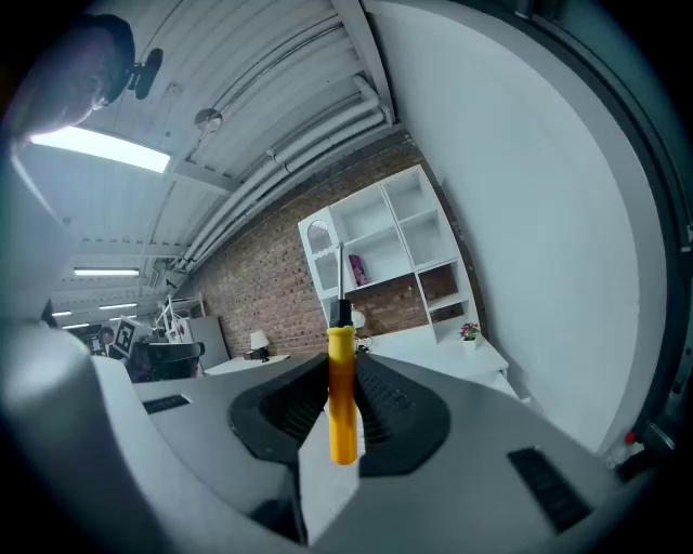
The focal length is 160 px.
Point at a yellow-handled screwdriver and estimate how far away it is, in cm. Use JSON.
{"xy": [340, 351], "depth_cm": 10.3}
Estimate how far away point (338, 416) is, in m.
0.09
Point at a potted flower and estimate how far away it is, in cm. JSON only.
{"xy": [470, 333], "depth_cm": 73.3}
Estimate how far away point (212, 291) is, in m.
2.46
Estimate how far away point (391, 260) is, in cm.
127.5
